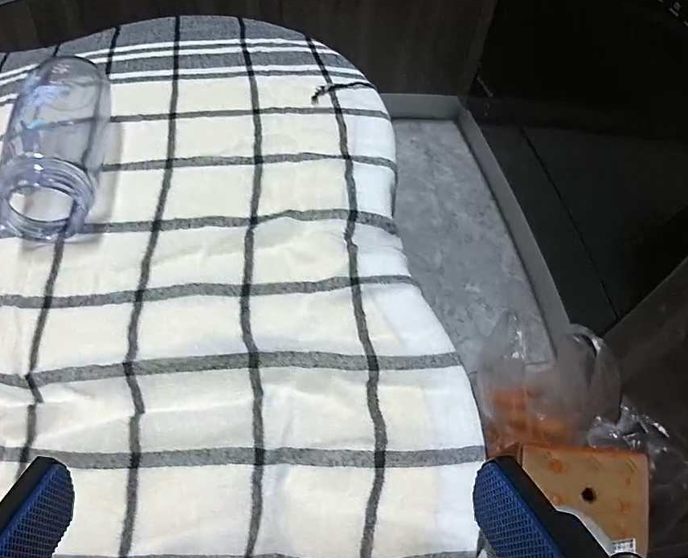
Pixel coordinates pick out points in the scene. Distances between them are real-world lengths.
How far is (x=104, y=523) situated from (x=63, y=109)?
23.1 centimetres

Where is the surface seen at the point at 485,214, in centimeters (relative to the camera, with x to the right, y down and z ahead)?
(29.4, -13.5, 99.5)

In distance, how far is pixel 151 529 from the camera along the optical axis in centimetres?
18.9

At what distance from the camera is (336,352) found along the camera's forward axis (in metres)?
0.250

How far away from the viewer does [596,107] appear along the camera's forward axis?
2.033 ft

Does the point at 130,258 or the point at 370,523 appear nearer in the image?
the point at 370,523

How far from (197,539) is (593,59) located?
73.5 centimetres

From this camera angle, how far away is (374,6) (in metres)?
0.832

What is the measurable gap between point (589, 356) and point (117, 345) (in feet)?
1.854

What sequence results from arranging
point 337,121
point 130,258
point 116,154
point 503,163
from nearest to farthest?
1. point 130,258
2. point 116,154
3. point 337,121
4. point 503,163

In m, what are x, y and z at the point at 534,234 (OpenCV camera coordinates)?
(0.343, -0.083, 0.845)

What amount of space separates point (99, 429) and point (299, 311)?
0.394 ft

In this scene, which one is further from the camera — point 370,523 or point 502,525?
point 370,523

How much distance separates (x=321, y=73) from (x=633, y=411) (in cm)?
54.4

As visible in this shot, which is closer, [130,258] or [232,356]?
[232,356]

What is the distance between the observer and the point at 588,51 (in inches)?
23.78

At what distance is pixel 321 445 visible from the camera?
22.2cm

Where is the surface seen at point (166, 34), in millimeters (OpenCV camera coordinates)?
(-158, -236, 407)

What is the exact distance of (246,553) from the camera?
18.8 centimetres

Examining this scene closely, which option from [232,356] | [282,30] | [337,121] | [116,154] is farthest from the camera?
[282,30]

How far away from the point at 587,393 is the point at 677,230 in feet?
0.797

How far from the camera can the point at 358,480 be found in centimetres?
21.5

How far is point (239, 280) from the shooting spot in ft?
0.880
